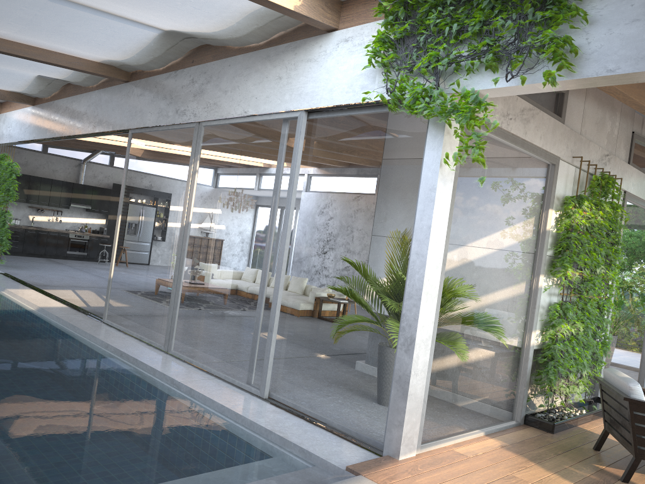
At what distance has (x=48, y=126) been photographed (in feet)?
33.6

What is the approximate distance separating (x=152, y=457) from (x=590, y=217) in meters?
4.73

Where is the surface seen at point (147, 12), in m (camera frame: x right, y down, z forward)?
(-1.65, -2.16, 5.27)

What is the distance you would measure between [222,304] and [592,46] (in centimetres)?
409

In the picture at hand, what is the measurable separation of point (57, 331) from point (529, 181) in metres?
5.91

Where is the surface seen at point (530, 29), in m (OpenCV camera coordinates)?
(1.33, -1.35, 3.56)

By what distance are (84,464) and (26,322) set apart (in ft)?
15.2

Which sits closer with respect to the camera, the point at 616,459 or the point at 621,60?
the point at 621,60

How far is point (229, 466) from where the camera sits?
149 inches

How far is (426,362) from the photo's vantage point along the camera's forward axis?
421 centimetres

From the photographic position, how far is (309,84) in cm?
520

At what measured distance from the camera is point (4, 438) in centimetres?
373

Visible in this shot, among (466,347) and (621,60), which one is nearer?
(621,60)

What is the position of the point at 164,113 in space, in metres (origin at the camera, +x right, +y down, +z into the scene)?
(-2.03, -1.65, 7.16)

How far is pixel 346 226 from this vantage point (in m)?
4.82

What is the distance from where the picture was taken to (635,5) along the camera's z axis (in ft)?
10.6

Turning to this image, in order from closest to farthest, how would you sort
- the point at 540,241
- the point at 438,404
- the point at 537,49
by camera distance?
the point at 537,49 → the point at 438,404 → the point at 540,241

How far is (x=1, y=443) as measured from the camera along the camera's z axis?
365 centimetres

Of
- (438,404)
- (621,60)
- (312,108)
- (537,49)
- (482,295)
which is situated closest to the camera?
(621,60)

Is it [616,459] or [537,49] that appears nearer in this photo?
[537,49]

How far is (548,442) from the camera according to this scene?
5022 mm

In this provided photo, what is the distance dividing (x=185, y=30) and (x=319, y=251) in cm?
290

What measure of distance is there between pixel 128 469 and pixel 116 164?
15.9m
